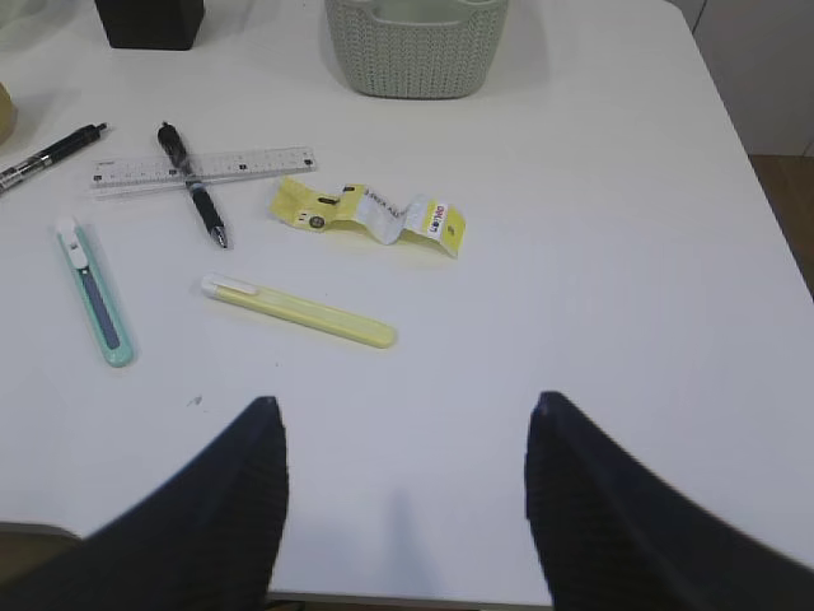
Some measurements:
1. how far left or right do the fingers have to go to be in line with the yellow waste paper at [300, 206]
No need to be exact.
I'd say 7 cm left.
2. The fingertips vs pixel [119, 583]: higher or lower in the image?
In the image, the fingertips appear higher than pixel [119, 583].
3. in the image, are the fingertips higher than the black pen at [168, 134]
Nope.
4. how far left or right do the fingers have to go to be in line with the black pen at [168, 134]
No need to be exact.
I'd say 18 cm left.
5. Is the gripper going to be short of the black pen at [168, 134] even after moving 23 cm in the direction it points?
yep
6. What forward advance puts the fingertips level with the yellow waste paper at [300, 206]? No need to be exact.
Approx. 34 cm.
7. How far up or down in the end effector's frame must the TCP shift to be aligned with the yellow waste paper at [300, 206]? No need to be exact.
It's 7 cm down in the gripper's frame.
